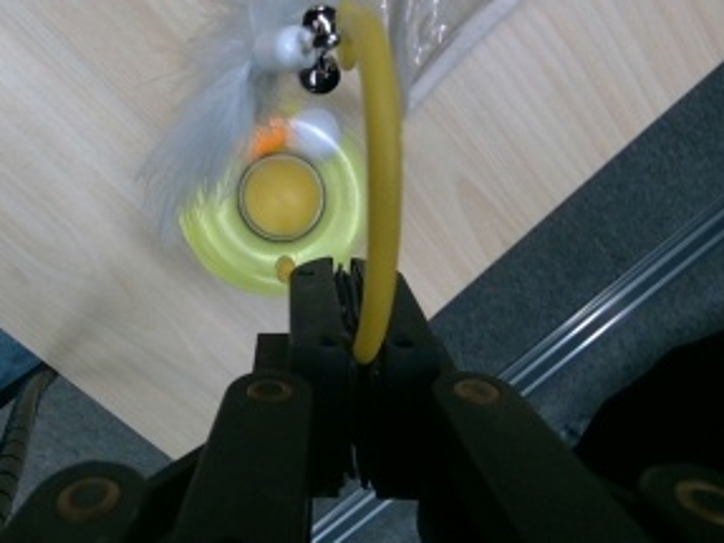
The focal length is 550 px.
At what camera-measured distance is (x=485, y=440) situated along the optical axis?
0.065m

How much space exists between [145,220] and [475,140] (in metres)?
0.195

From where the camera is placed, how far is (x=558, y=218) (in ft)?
3.621

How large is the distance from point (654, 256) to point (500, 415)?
124.3 cm

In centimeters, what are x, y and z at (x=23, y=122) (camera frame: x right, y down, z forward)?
(-17.4, -7.7, 26.3)

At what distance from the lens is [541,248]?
1114 mm

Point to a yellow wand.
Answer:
(379,167)

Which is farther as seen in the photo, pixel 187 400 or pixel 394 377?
pixel 187 400

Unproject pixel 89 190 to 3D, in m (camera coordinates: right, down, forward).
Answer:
(-0.148, -0.044, 0.282)

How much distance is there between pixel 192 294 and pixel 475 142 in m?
0.188

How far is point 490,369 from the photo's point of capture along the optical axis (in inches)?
46.09

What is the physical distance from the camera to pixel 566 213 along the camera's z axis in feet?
3.621

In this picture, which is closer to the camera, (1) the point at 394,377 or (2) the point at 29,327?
(1) the point at 394,377

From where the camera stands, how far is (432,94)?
314mm

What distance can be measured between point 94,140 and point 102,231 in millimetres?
50

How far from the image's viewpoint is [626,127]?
34.9 centimetres

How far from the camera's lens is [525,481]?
5.8cm

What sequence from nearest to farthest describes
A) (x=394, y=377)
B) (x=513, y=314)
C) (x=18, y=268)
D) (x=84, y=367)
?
(x=394, y=377) → (x=18, y=268) → (x=84, y=367) → (x=513, y=314)
